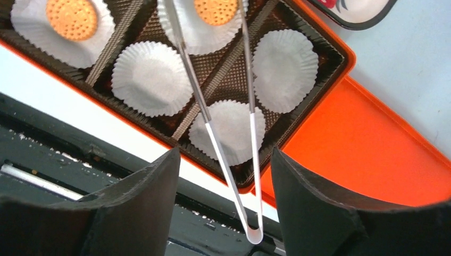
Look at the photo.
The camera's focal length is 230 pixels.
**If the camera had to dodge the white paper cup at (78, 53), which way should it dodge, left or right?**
right

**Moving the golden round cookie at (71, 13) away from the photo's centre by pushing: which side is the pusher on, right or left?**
right

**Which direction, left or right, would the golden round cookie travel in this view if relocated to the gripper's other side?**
right

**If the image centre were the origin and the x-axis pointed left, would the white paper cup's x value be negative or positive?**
positive

